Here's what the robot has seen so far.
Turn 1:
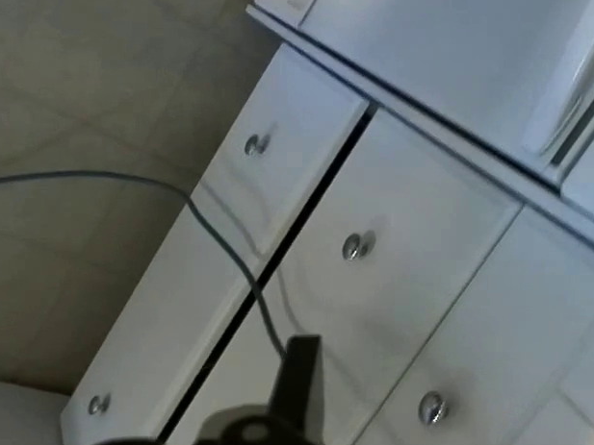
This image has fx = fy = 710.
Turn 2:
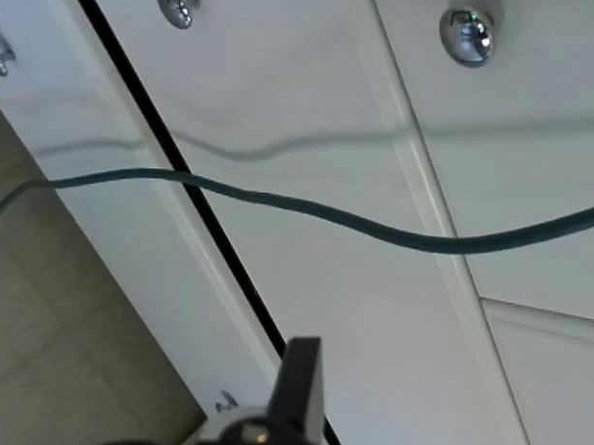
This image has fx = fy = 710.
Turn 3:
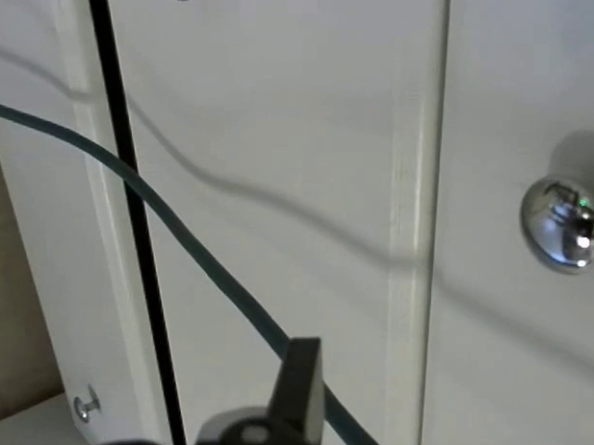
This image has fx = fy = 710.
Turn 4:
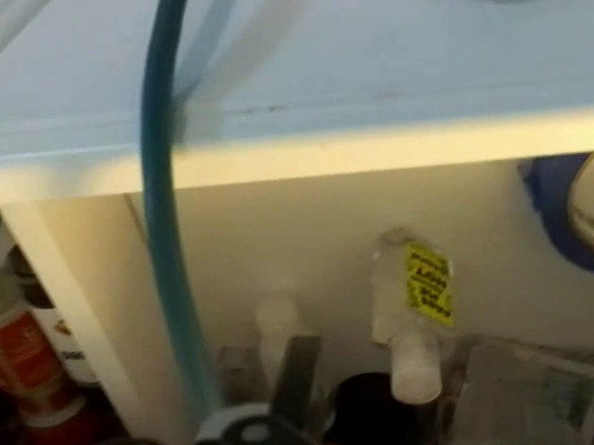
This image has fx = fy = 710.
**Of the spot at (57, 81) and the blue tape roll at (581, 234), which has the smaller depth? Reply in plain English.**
I'd say the spot at (57, 81).

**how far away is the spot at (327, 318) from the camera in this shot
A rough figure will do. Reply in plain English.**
I'd say 414 mm.

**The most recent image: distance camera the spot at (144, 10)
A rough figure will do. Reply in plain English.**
288 mm, roughly.

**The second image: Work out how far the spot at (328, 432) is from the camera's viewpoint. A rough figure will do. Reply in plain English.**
I'd say 814 mm.

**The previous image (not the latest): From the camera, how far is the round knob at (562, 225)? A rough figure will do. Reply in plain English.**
Its depth is about 214 mm.

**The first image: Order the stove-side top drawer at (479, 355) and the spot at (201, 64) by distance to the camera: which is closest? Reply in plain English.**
The nearer one is the stove-side top drawer at (479, 355).

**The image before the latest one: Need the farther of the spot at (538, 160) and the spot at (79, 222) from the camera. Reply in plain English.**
I think the spot at (79, 222).

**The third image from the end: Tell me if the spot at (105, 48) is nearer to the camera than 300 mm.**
No.

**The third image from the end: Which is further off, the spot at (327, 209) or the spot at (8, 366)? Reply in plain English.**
That's the spot at (8, 366).

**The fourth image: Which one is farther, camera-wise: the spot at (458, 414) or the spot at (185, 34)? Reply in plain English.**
The spot at (458, 414), it's more distant.

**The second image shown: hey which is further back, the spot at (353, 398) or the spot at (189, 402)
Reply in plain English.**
It would be the spot at (189, 402).

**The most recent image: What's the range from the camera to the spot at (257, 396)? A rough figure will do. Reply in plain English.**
441 mm.

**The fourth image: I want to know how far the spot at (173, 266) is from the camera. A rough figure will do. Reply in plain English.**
201 mm or so.

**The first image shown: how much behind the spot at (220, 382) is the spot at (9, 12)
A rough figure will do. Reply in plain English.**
184 mm behind.

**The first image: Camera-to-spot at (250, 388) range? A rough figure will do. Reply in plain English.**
850 mm or so.

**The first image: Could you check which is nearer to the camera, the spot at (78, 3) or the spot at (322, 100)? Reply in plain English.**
It looks like the spot at (322, 100) is nearer.

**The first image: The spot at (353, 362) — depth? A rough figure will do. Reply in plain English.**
714 mm.

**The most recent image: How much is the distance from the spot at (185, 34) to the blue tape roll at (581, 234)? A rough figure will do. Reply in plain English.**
About 207 mm.

